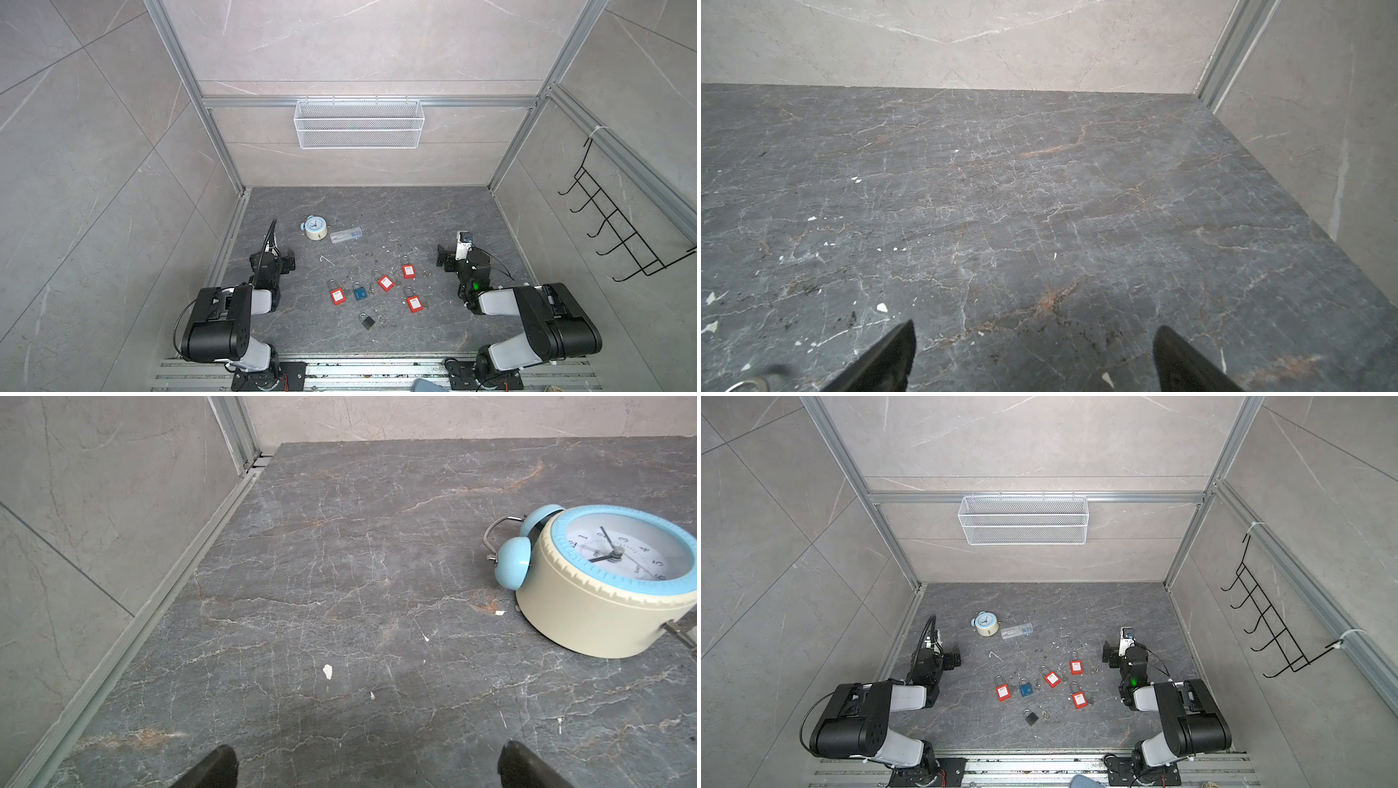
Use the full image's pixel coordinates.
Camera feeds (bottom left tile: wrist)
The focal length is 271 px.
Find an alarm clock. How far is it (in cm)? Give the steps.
Location: (588, 615)
Endpoints: (601, 657), (602, 504)
Span in the image = √((602 − 601)² + (657 − 504)²) = 153 px
Real span ≈ 9.1 cm
Distance = focal length × real span ÷ span in the image = 271 × 9.1 ÷ 153 = 16.1 cm
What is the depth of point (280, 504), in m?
0.30
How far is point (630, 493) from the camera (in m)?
0.27
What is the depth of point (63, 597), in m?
0.22
